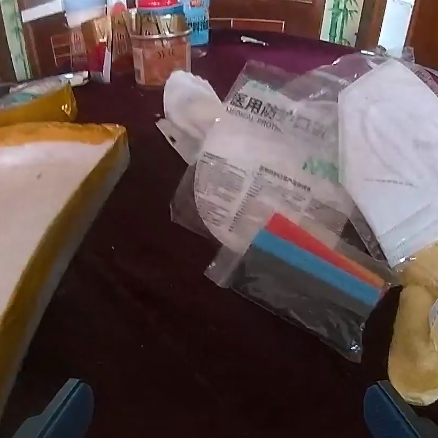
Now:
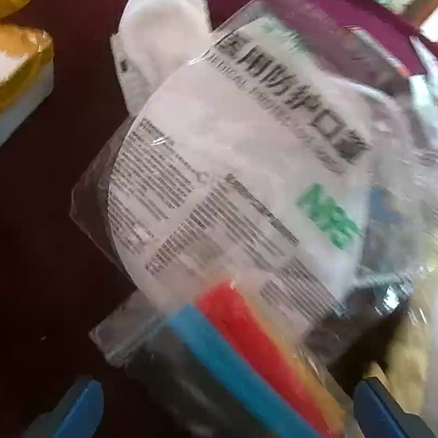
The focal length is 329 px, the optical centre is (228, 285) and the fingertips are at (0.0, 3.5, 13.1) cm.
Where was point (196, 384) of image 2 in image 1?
[278, 276]
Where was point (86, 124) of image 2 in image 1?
[161, 174]
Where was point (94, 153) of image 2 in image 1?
[173, 187]
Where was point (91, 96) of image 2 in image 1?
[157, 160]
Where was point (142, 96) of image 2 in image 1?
[194, 149]
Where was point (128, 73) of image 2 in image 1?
[176, 141]
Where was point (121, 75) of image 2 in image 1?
[173, 143]
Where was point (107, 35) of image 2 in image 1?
[151, 123]
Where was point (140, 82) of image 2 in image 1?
[190, 143]
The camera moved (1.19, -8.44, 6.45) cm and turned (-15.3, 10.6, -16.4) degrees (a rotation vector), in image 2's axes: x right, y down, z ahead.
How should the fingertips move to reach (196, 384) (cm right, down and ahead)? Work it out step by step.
Same point in image 1: (278, 276)
Lens distortion: small
Corrected for the turn = (278, 276) rotated by (15.3, -10.6, 16.4) degrees = (231, 193)
Disparity in y = 193 − 384 = -191 px
Pixels from centre = 193 − 285 = -92 px
Depth = (focal length × move down − pixels from centre × move ahead) ÷ disparity = (329 × (-8.44) − (-92) × 6.45) ÷ (-191) = (-2776.76 − (-593.4)) ÷ (-191) = -2183.36 ÷ (-191) = 11.4 cm
Right of the camera ≈ -1.2 cm
Down from the camera ≈ 3.6 cm
Offset = (right, down, depth) − fingertips = (-1.2, 3.6, 11.4) − (0.0, 3.5, 13.1) = (-1.2, 0.1, -1.7) cm
Between the fingers? yes
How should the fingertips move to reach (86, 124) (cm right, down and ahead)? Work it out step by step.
Same point in image 1: (161, 174)
Lens distortion: too large to triangulate
Estimated depth ≈ 14.1 cm
Right of the camera ≈ -7.2 cm
Down from the camera ≈ -8.2 cm
Offset = (right, down, depth) − fingertips = (-7.2, -8.2, 14.1) − (0.0, 3.5, 13.1) = (-7.2, -11.7, 1.0) cm
Between the fingers? no
